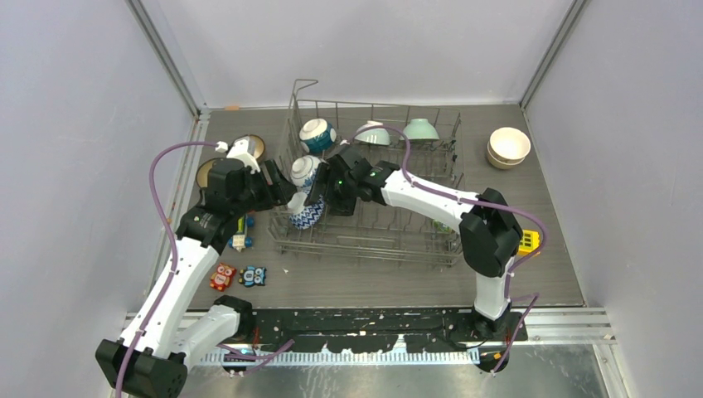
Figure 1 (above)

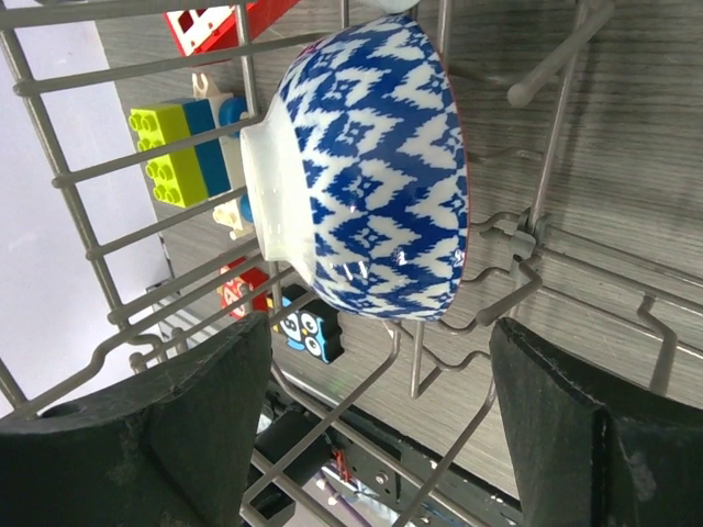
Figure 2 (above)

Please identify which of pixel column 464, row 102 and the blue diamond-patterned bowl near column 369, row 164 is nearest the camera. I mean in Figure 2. The blue diamond-patterned bowl near column 369, row 164.
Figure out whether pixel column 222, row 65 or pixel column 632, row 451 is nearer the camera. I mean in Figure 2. Pixel column 632, row 451.
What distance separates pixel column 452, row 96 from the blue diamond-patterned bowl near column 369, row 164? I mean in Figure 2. 3.0 cm.
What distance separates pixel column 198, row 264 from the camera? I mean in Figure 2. 51.2 cm.
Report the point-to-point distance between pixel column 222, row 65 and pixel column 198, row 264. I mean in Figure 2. 23.5 cm.
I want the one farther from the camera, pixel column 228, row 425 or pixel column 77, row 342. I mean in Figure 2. Pixel column 77, row 342.
